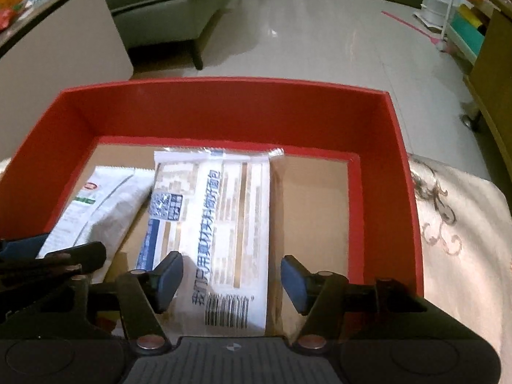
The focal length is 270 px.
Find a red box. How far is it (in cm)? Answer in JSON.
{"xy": [310, 119], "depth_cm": 19.3}
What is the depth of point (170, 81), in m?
0.186
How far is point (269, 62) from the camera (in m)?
0.760
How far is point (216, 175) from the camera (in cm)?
19.4
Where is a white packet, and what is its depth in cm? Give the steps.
Location: (200, 211)
Edges: (143, 245), (268, 248)
Apparent size = √((268 − 143)² + (248 − 245)²) = 125 px
True size ≈ 8.1 cm
Distance from the camera = focal length × true size ÷ apparent size = 270 × 8.1 ÷ 125 = 17.5 cm
